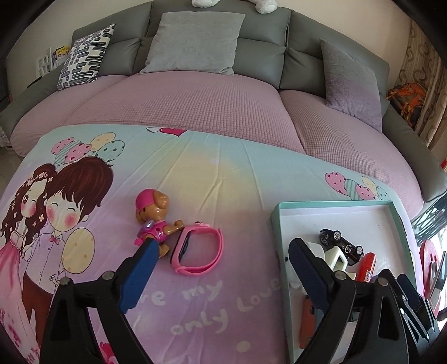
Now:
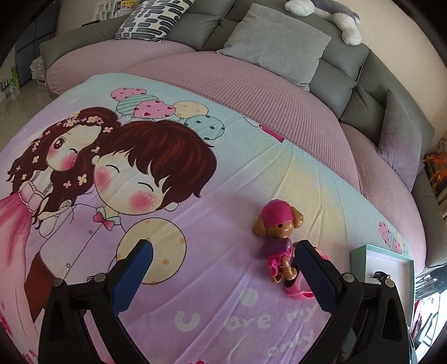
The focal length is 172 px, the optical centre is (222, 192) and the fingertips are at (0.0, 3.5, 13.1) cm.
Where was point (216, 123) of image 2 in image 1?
[118, 144]
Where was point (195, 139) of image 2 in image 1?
[100, 164]
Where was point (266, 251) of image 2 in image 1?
[139, 233]
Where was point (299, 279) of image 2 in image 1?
[175, 254]
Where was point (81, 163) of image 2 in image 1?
[39, 208]
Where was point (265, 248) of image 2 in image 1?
[139, 231]
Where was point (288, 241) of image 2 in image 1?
[151, 221]
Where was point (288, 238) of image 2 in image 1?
[154, 219]
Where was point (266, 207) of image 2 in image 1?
[137, 198]
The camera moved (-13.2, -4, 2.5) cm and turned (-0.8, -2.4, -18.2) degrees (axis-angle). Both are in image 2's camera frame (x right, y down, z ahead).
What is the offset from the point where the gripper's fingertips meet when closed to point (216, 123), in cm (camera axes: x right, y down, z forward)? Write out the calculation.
In image 1: (118, 144)
Lens distortion: too large to triangulate
Estimated depth ≈ 24.6 cm
Right of the camera ≈ -1.0 cm
Down from the camera ≈ -10.6 cm
Offset = (right, down, depth) - fingertips = (-1.0, -10.6, 24.6) - (0.0, 3.5, 13.1) = (-1.0, -14.1, 11.5) cm
If I closed now, would that point be between the fingertips? no
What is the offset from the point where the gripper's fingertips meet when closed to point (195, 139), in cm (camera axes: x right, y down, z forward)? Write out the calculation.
In image 1: (100, 164)
Lens distortion: too large to triangulate
Estimated depth ≈ 21.3 cm
Right of the camera ≈ -3.6 cm
Down from the camera ≈ -7.0 cm
Offset = (right, down, depth) - fingertips = (-3.6, -7.0, 21.3) - (0.0, 3.5, 13.1) = (-3.6, -10.5, 8.2) cm
If I closed now, would that point be between the fingertips? no
